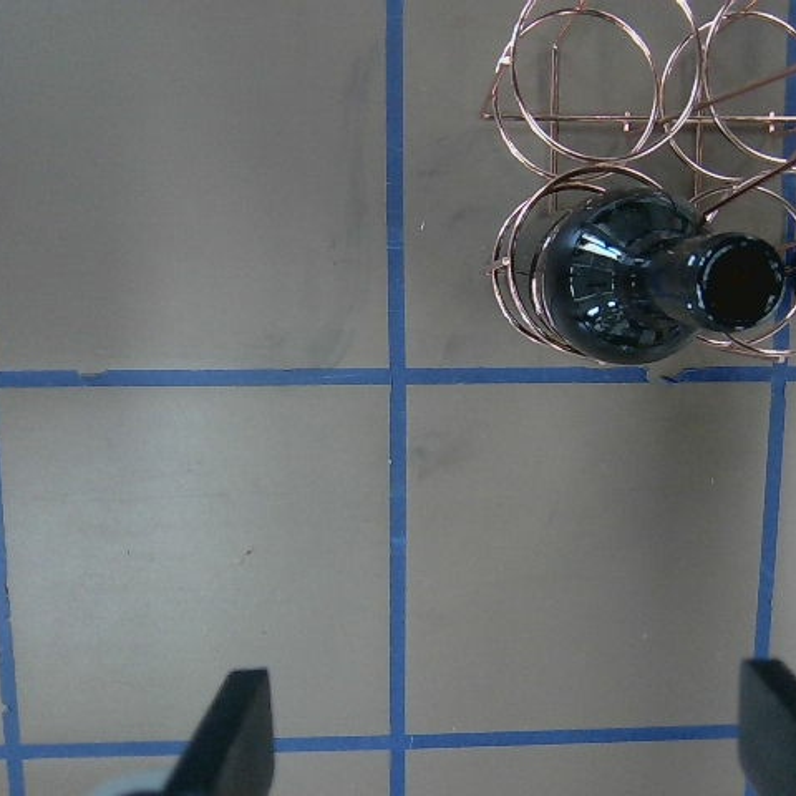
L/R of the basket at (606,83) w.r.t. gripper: right
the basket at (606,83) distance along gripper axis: 0.310 m
